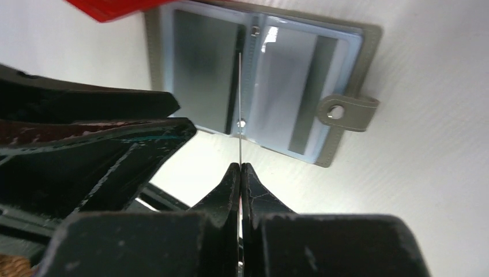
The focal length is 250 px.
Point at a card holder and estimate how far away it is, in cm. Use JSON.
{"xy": [306, 60], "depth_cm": 16.3}
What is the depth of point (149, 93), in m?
0.16
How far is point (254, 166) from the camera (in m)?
0.23
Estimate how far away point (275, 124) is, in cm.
19.2
